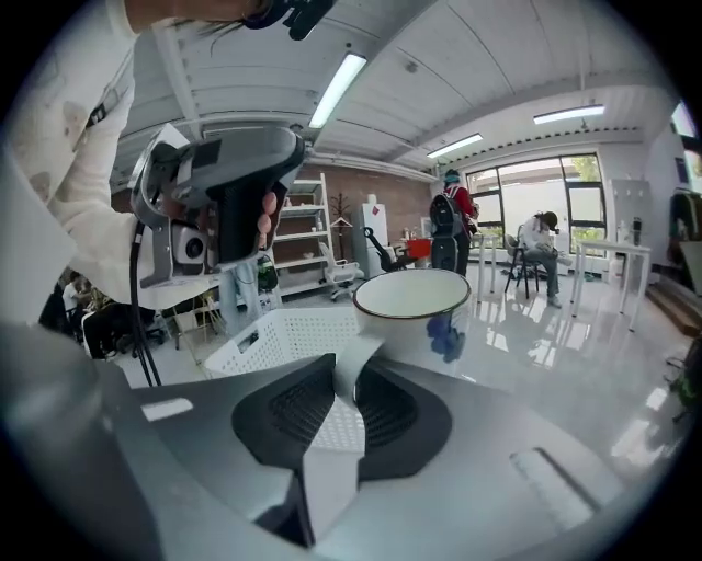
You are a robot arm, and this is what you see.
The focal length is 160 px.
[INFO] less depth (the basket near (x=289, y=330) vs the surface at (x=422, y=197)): the basket near (x=289, y=330)
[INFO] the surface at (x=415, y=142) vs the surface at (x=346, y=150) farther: the surface at (x=346, y=150)
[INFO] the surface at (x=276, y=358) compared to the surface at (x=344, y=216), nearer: the surface at (x=276, y=358)
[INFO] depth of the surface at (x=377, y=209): 305cm
